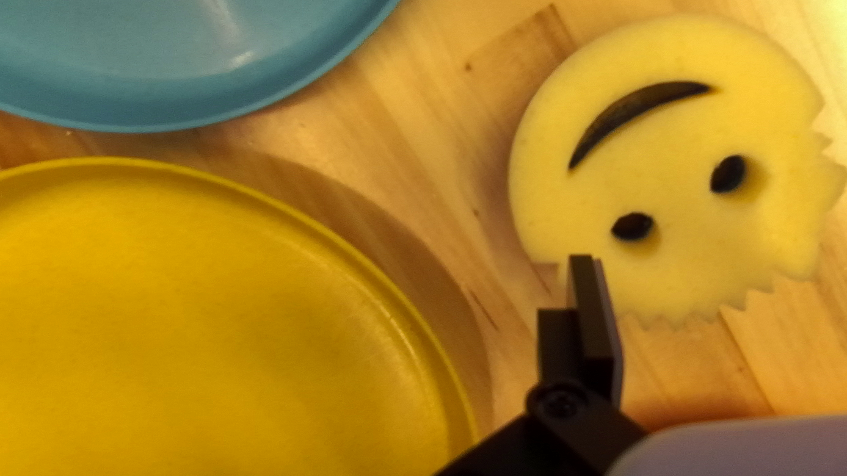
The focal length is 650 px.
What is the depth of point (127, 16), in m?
0.224
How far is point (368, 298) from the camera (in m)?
0.257
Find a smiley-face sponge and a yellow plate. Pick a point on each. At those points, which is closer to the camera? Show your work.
Smiley-face sponge: pixel (689, 158), depth ≈ 20.3 cm
Yellow plate: pixel (189, 378), depth ≈ 27.1 cm
Comparison: 20.3 < 27.1
Closer to the camera: smiley-face sponge
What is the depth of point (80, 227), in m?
0.250
